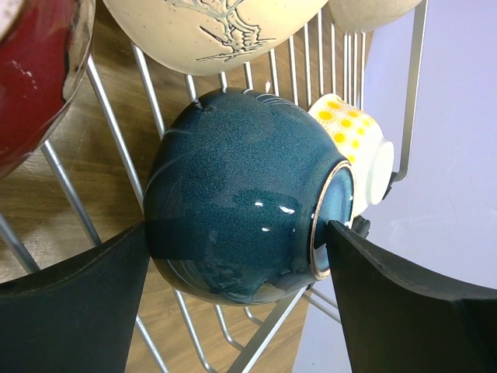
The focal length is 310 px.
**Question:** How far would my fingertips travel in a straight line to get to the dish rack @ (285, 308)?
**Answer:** 11.4 cm.

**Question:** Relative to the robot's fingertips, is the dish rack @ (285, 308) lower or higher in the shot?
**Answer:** Lower.

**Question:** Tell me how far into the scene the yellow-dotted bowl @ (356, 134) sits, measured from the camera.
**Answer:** 23.2 cm.

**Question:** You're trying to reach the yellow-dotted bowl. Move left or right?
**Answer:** Right.

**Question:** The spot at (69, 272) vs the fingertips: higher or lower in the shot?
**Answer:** Lower.

